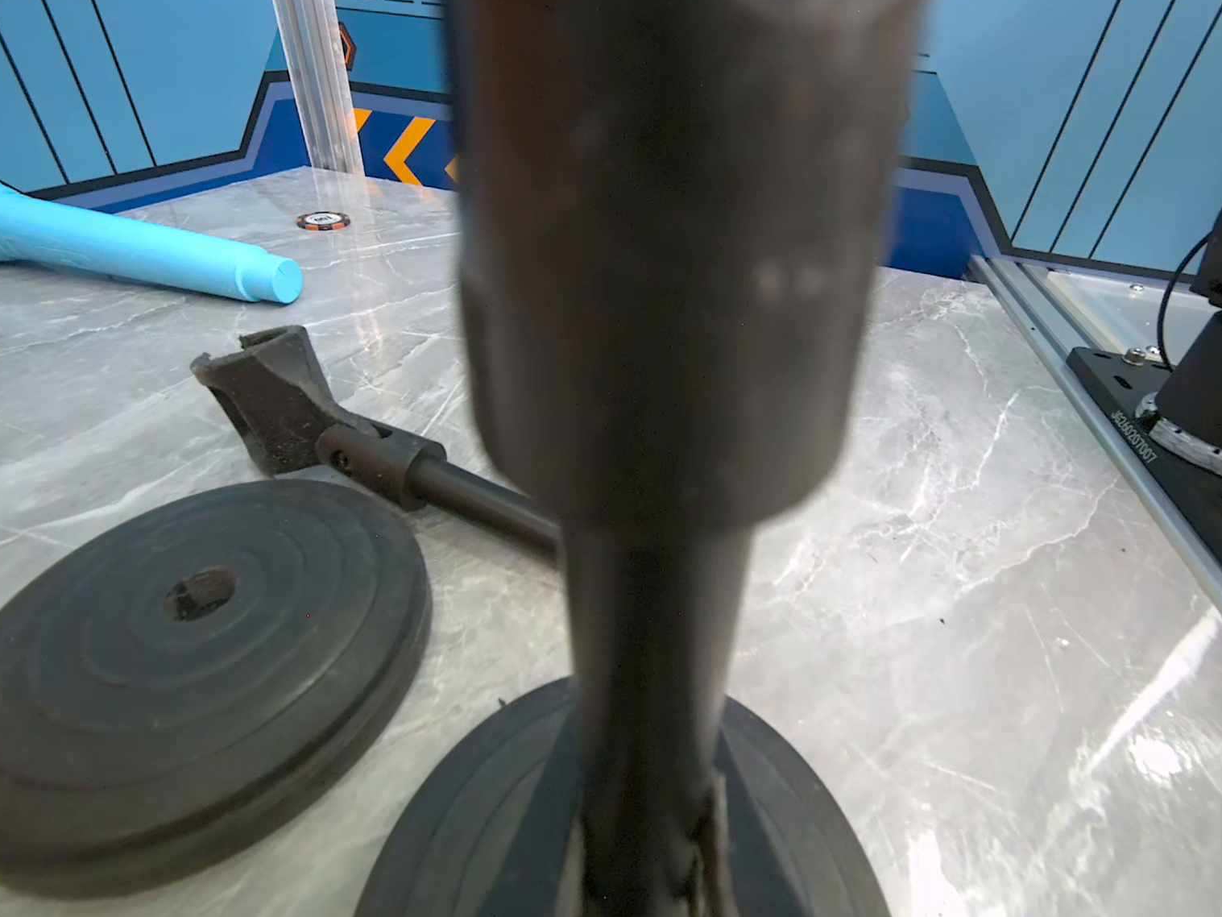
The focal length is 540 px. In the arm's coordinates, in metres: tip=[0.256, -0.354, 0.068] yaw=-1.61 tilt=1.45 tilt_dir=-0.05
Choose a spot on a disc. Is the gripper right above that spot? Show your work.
Disc: pixel (189, 675)
Spot straight below the gripper: (621, 874)
Gap right in the image ≈ -0.108 m
Gap up in the image ≈ 0.028 m
Image right, in the arm's axes = (cos(yaw), sin(yaw)) = (cos(-1.61), sin(-1.61)) = (-0.039, -0.999)
Image up, in the arm's axes = (-sin(yaw), cos(yaw)) = (0.999, -0.039)
Move = gap right * image right + gap up * image up = -0.108 * (-0.039, -0.999) + 0.028 * (0.999, -0.039) = (0.032, 0.107) m
New position = tip + move = (0.256, -0.354) + (0.032, 0.107) = (0.288, -0.247) m
Distance to move = sqrt(0.032^2 + 0.107^2) = 0.112 m
Lined up (within 0.02 m)? 0.112 >= 0.02, so no
